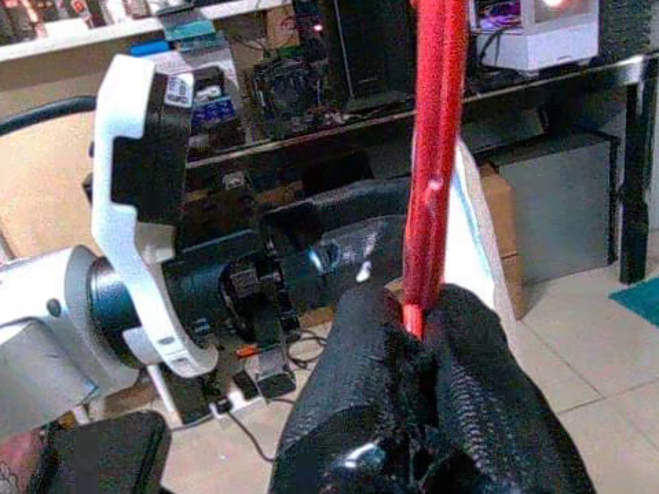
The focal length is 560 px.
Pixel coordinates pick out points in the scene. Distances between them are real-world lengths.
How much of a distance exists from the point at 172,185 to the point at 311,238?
55mm

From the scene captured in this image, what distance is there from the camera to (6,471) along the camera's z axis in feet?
2.750

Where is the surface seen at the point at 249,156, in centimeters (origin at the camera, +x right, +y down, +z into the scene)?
(-17.6, -20.3, 124.7)

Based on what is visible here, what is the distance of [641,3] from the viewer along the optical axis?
1.260m

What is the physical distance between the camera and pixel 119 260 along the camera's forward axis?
19.0cm

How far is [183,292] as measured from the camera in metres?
0.203

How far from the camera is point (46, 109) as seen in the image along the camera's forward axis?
21.6 cm

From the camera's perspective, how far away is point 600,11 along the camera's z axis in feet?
4.106

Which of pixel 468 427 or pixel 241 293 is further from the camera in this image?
pixel 241 293

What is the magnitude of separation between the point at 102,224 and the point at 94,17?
5.321 ft

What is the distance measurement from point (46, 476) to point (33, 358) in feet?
2.815

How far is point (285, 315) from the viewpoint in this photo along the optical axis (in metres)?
0.211

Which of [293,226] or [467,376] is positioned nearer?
[467,376]

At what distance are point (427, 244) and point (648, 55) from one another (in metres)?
1.504

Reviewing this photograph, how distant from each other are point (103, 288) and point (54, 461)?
34.78 inches

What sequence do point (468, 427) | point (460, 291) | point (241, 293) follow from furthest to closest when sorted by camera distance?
point (241, 293) → point (460, 291) → point (468, 427)

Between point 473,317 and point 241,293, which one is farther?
point 241,293

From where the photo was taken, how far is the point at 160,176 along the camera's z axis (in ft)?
0.583

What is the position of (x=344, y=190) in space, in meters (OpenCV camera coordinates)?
(0.006, -0.022, 0.212)

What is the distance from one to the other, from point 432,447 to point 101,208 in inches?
5.87

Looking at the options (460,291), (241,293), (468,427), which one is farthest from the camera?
(241,293)

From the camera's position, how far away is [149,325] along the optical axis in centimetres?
20.0

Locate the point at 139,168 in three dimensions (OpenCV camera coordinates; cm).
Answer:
(-5.8, -2.4, 17.4)
